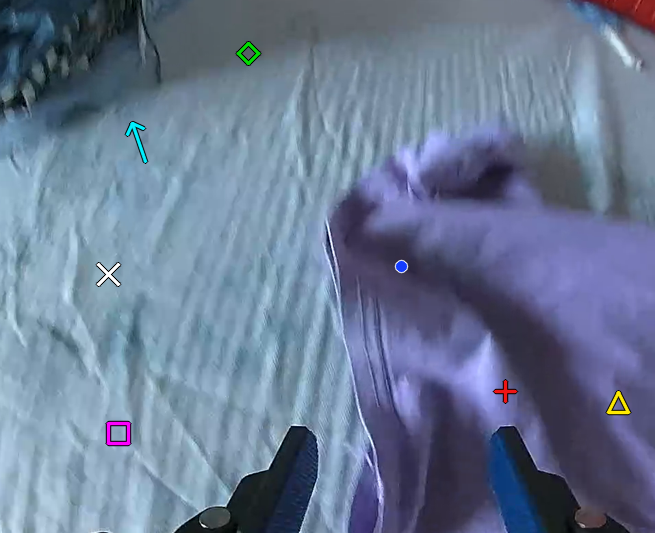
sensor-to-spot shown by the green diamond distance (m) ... 0.32
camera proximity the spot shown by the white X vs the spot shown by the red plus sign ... spot shown by the red plus sign
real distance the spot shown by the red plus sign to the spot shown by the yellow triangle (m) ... 0.07
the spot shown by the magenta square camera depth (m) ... 0.18
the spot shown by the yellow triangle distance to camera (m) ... 0.16
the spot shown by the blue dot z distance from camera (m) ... 0.19
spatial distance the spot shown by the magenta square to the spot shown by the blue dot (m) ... 0.16
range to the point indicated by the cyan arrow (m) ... 0.29
